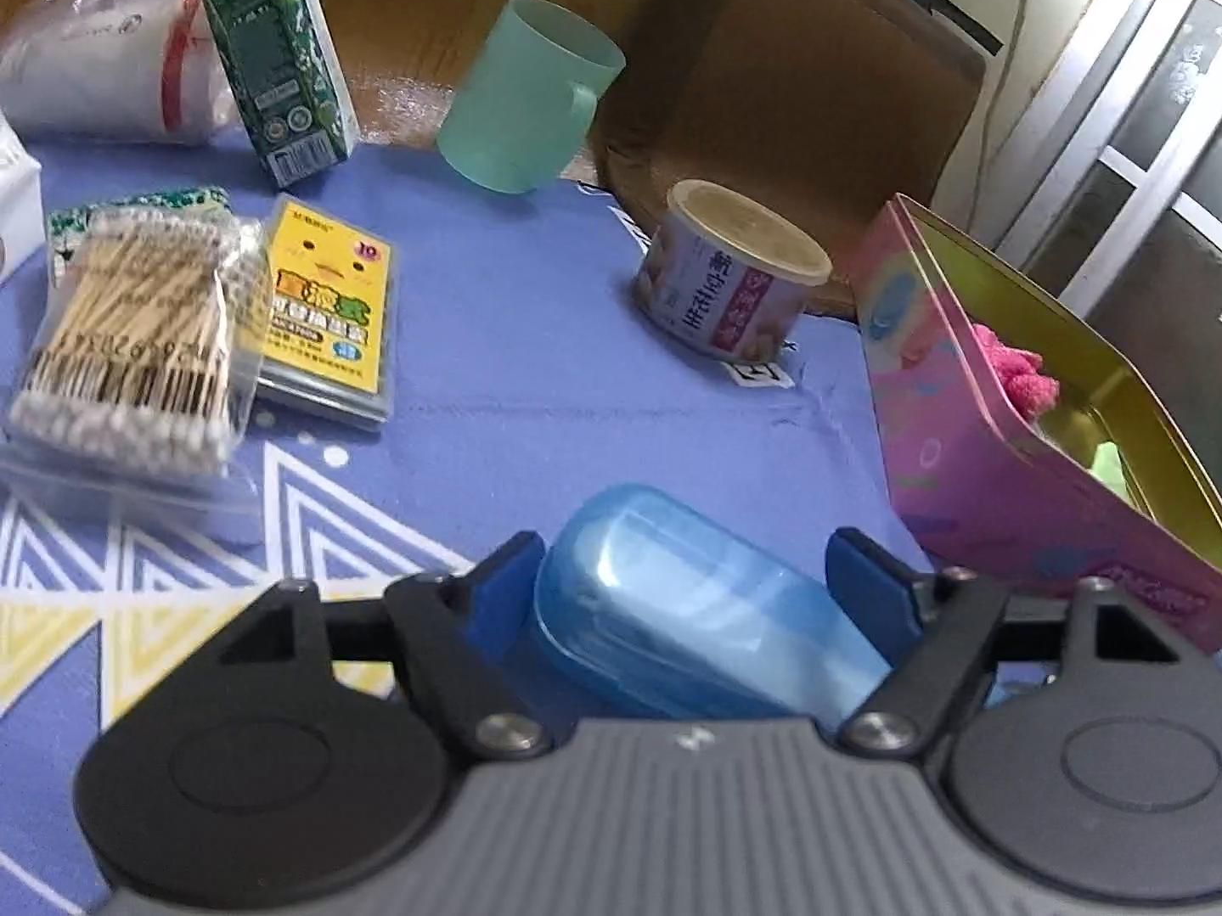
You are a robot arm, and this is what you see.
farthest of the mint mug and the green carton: the mint mug
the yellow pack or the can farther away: the can
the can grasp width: 75 millimetres
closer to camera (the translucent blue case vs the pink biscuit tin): the translucent blue case
